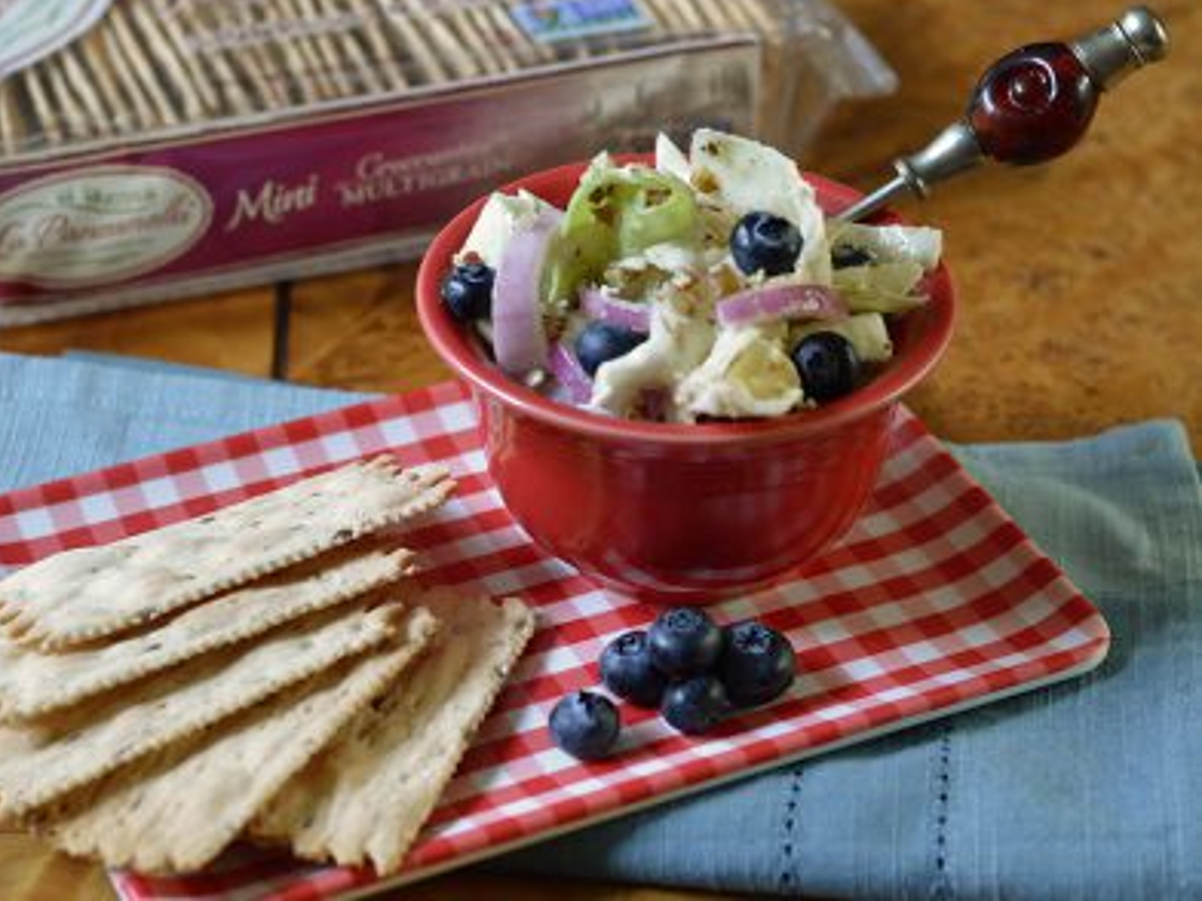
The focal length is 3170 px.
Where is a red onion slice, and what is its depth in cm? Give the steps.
Location: (522, 295)
Edges: (513, 375), (538, 212)
Apparent size = √((538 − 513)² + (375 − 212)²) = 165 px
Physical size ≈ 3.4 cm
Depth = focal length × physical size ÷ apparent size = 3170 × 3.4 ÷ 165 = 65.3 cm
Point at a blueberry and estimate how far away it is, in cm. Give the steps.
Location: (755, 663)
Edges: (752, 706), (758, 623)
Apparent size = √((758 − 752)² + (706 − 623)²) = 83 px
Physical size ≈ 1.7 cm
Depth = focal length × physical size ÷ apparent size = 3170 × 1.7 ÷ 83 = 64.9 cm
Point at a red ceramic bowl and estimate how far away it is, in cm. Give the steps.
Location: (682, 470)
Edges: (479, 427), (872, 476)
Apparent size = √((872 − 479)² + (476 − 427)²) = 396 px
Physical size ≈ 8.1 cm
Depth = focal length × physical size ÷ apparent size = 3170 × 8.1 ÷ 396 = 64.8 cm
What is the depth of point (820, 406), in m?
0.632
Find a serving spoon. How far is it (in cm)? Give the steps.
Location: (1028, 105)
Edges: (838, 219), (1160, 22)
Apparent size = √((1160 − 838)² + (219 − 22)²) = 377 px
Physical size ≈ 7.9 cm
Depth = focal length × physical size ÷ apparent size = 3170 × 7.9 ÷ 377 = 66.4 cm
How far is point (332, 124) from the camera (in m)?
0.808
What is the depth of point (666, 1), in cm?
84.6
